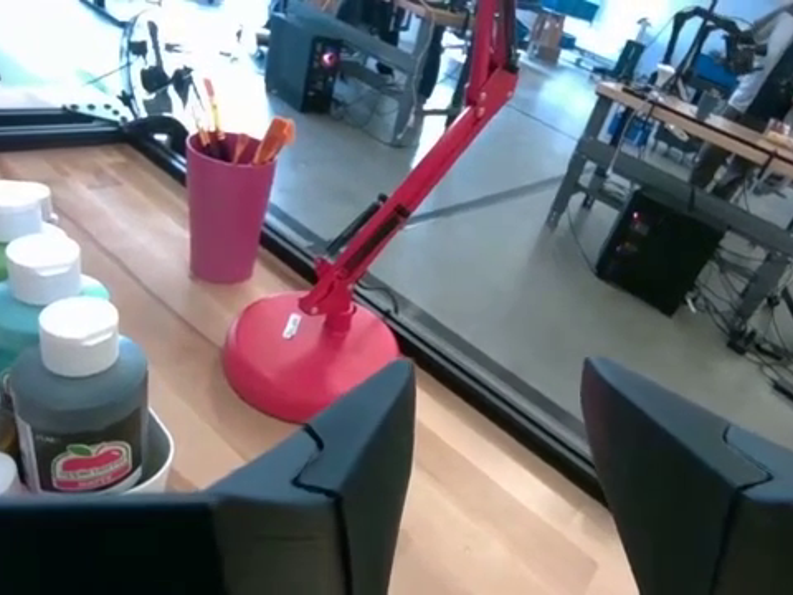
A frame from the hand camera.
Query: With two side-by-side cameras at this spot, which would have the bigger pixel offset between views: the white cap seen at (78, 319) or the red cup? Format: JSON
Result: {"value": "the white cap"}
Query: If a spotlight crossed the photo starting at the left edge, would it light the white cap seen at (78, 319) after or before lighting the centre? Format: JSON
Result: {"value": "before"}
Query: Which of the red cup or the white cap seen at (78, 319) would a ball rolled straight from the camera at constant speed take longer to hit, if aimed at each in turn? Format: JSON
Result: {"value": "the red cup"}
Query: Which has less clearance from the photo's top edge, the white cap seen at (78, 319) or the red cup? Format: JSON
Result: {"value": "the red cup"}
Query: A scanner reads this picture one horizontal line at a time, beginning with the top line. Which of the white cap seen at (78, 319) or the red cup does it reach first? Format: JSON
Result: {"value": "the red cup"}
